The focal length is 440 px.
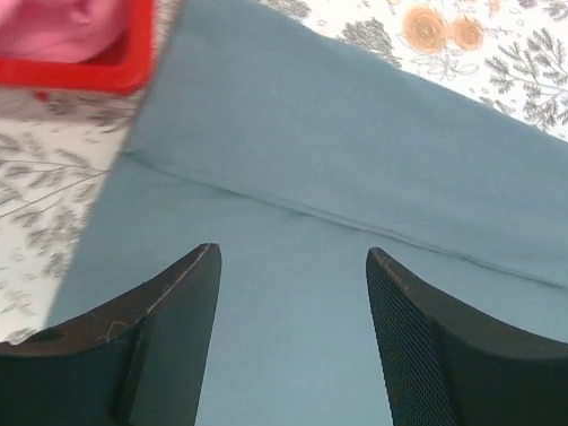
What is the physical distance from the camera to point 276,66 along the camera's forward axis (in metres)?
0.338

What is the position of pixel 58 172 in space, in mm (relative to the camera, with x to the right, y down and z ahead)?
(-156, -28, 307)

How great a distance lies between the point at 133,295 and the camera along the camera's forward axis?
10.1 centimetres

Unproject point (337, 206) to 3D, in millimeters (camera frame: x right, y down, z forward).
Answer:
(41, -5, 342)

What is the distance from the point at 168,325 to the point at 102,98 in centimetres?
26.3

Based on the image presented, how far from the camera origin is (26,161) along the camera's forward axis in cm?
30.3

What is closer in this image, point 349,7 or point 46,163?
point 46,163

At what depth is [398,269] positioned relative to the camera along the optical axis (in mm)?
121

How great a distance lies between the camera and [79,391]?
5.9 cm

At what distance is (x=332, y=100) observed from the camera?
0.347 metres

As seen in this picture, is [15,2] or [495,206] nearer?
[15,2]

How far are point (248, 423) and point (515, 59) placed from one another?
37.6 centimetres

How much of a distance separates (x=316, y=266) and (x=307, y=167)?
7.6 cm

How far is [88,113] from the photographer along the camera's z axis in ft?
1.024

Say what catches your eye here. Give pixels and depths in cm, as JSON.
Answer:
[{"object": "blue cloth", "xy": [393, 154], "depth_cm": 35.7}, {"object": "red tray", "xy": [54, 72], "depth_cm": 23.5}]

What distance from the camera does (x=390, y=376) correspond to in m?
0.114

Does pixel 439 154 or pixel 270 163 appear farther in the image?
pixel 439 154

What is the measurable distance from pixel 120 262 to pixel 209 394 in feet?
0.373
